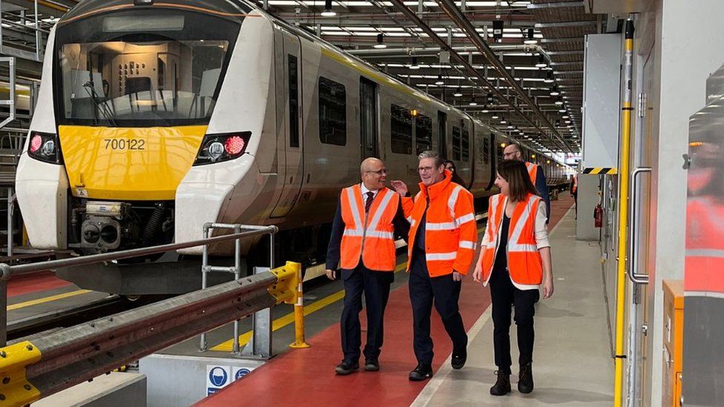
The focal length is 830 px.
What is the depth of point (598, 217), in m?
13.109
